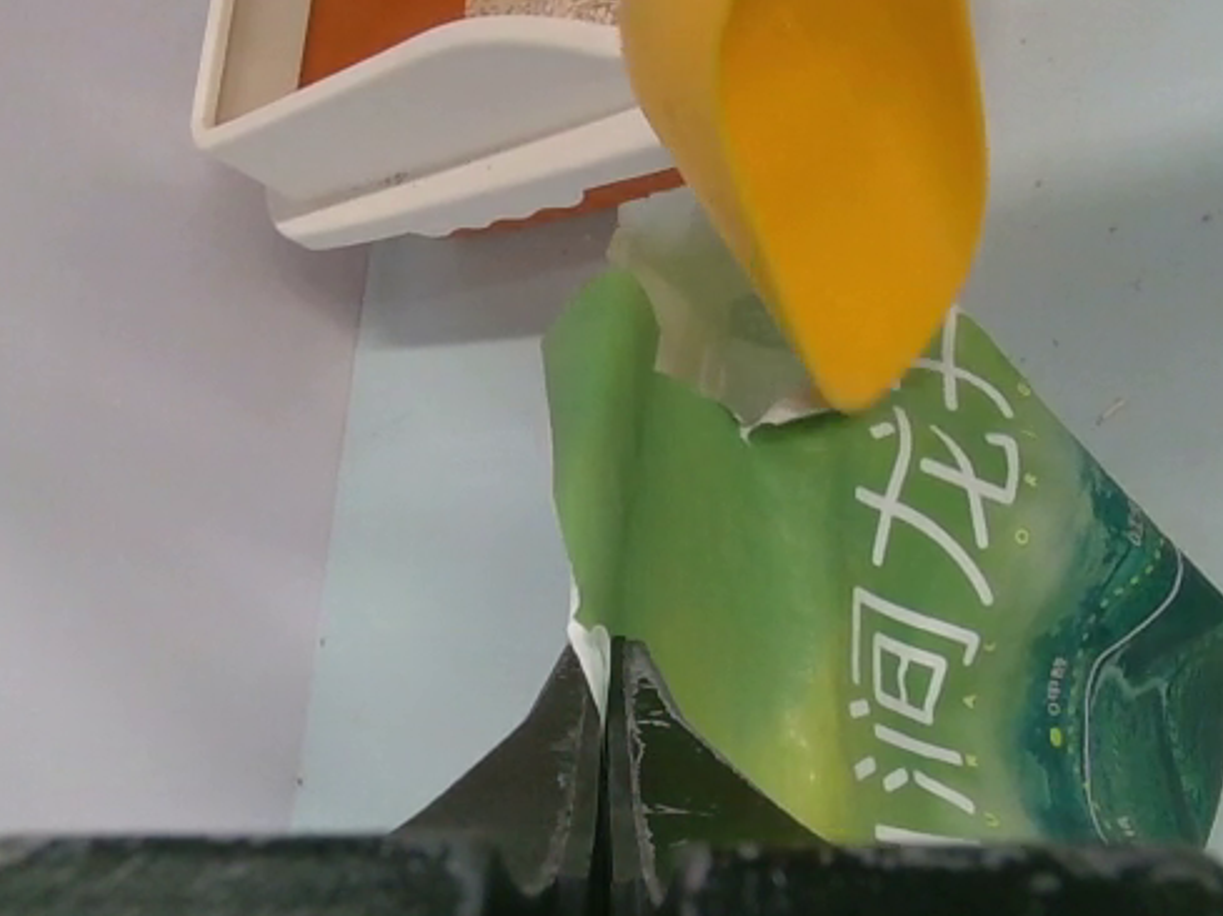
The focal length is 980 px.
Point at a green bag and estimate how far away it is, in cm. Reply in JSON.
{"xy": [906, 606], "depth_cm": 20.9}
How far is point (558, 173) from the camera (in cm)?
41.6
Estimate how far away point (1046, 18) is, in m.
0.40
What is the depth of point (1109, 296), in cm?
36.9
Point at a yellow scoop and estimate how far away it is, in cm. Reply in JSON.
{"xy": [796, 38], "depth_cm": 16.3}
